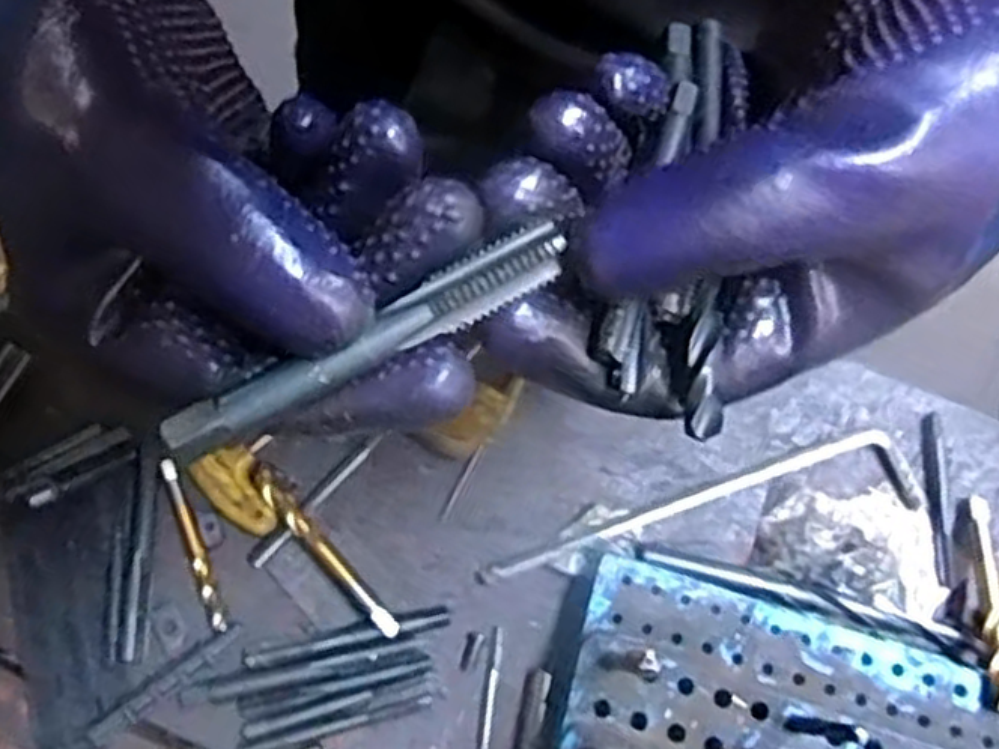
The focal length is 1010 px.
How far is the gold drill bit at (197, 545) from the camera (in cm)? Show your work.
Edge pixels: (166, 458), (222, 632)
True size ≈ 7.2 cm
Size in pixels = √((222 − 166)² + (632 − 458)²) = 183 px
Distance from the camera = focal length × true size / size in pixels = 1010 × 7.2 / 183 = 39.7 cm
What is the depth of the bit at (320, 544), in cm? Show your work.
Edge pixels: (254, 471), (391, 637)
True size ≈ 8.3 cm
Size in pixels = √((391 − 254)² + (637 − 471)²) = 215 px
Distance from the camera = focal length × true size / size in pixels = 1010 × 8.3 / 215 = 39.0 cm
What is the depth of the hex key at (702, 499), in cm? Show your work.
Edge pixels: (479, 572), (921, 499)
True size ≈ 17.7 cm
Size in pixels = √((921 − 479)² + (572 − 499)²) = 448 px
Distance from the camera = focal length × true size / size in pixels = 1010 × 17.7 / 448 = 39.9 cm
